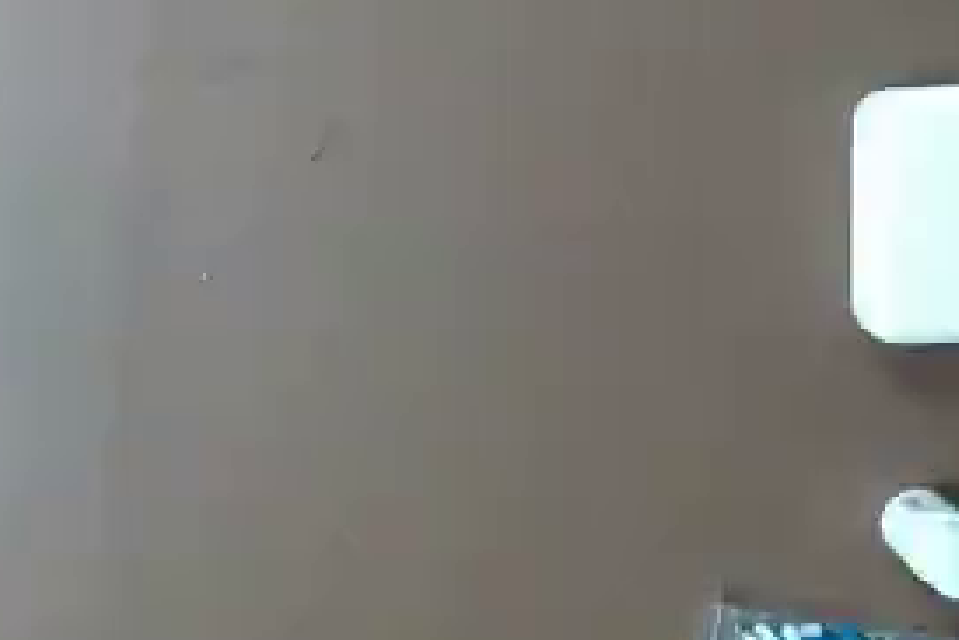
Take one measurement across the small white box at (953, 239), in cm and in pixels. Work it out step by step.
Actual size ≈ 10.7 cm
Opposite edges: (953, 85), (953, 340)
Size in pixels = 340 - 85 = 255 px
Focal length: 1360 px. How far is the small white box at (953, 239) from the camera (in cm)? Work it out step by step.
Depth = focal length · actual size / size in pixels = 1360 · 10.7 / 255 = 57.1 cm
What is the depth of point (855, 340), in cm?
60.5
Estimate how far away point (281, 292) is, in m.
0.611
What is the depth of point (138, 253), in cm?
61.0
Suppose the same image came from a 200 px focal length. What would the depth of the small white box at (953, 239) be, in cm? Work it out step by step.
Depth = focal length · actual size / size in pixels = 200 · 10.7 / 255 = 8.4 cm
